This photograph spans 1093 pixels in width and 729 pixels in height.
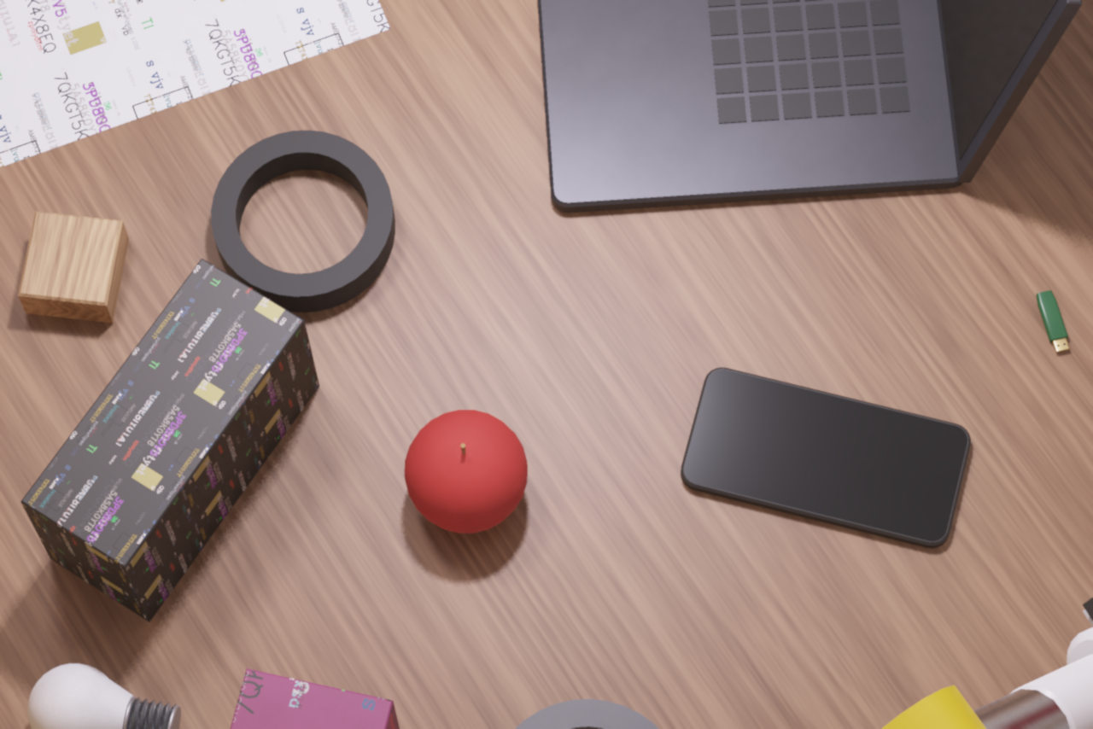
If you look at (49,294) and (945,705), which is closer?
(945,705)

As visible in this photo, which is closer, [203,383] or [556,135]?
[203,383]

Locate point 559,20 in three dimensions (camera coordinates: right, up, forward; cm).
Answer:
(0.8, 20.2, 190.7)

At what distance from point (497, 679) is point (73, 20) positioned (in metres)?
0.480

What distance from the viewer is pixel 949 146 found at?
6.144 feet

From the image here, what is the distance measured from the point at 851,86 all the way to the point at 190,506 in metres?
0.463

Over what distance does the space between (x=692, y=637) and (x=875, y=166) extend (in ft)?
0.983

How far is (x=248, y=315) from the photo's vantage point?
1.747 metres

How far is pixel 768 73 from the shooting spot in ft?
6.202

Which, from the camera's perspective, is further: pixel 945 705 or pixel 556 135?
pixel 556 135

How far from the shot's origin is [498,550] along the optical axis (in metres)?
1.801

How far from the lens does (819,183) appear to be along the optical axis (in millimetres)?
1866

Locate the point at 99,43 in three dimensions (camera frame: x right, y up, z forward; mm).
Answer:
(-265, 190, 1920)

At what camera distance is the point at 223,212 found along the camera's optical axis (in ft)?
6.077

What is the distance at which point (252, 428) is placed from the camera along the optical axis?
5.791ft

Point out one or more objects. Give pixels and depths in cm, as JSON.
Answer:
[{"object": "box", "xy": [173, 440], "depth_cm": 172.1}]

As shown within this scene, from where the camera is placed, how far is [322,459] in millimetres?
1822

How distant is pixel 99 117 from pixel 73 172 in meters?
0.038
